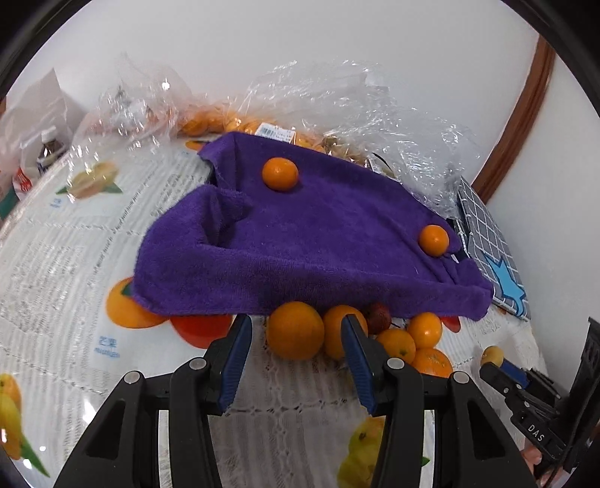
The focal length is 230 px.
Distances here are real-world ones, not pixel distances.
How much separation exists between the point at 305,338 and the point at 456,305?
0.19 meters

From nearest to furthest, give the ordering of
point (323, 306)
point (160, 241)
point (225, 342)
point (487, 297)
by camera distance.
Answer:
point (225, 342) < point (160, 241) < point (323, 306) < point (487, 297)

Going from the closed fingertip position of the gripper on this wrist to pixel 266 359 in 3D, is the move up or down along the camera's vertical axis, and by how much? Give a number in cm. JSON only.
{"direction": "down", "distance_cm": 2.4}

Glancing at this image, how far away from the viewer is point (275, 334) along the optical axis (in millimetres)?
116

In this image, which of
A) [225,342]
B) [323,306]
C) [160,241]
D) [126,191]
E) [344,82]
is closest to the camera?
[225,342]

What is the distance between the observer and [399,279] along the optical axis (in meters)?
0.16

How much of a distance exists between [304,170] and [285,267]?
0.647 feet

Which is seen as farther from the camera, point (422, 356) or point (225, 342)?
point (422, 356)

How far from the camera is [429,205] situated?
31.6 centimetres

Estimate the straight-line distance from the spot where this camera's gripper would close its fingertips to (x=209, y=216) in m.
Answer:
0.09

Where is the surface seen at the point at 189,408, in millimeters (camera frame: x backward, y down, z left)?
(-52, 43, 31)

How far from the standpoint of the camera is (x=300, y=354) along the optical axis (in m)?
0.12

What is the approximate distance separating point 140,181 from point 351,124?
1.132 ft

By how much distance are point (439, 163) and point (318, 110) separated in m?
0.23

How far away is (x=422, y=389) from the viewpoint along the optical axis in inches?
2.41

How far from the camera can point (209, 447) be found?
4.3 cm

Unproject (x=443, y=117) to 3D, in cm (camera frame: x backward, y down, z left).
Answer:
(-40.4, -35.5, -36.6)

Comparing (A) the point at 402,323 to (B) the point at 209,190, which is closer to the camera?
(B) the point at 209,190

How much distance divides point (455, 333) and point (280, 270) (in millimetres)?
210

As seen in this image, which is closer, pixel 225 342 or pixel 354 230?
pixel 225 342

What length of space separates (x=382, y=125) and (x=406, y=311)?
0.33m

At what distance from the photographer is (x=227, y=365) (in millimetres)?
75

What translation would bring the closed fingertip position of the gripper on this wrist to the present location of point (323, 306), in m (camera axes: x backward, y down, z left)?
(-0.022, -0.004, -0.018)

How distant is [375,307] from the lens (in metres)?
0.16

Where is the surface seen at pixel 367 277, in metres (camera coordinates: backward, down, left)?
(-0.149, 0.012, -0.047)

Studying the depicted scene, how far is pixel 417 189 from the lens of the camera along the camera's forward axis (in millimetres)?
335

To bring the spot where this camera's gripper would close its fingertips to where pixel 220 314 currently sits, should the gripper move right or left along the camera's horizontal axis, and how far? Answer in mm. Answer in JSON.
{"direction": "left", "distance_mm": 46}
